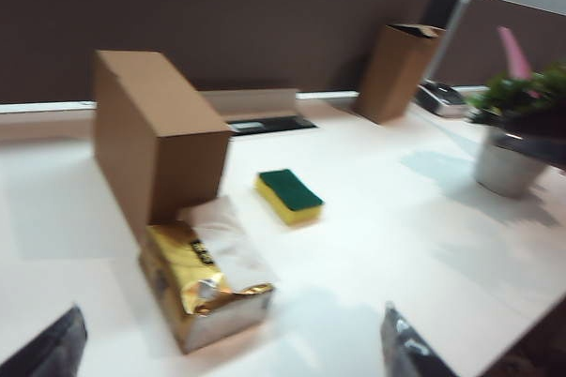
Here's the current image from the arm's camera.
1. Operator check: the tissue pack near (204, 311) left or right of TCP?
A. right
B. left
B
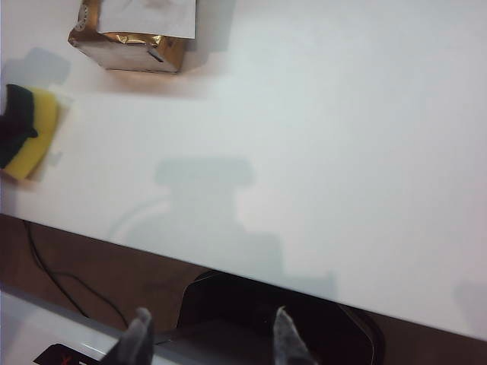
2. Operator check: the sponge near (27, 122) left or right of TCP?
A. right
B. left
B
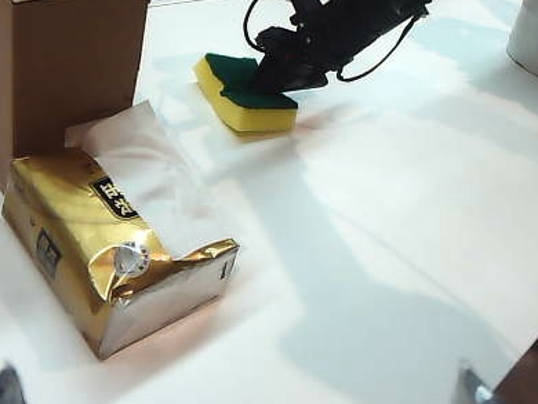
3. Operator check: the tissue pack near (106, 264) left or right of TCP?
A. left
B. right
A
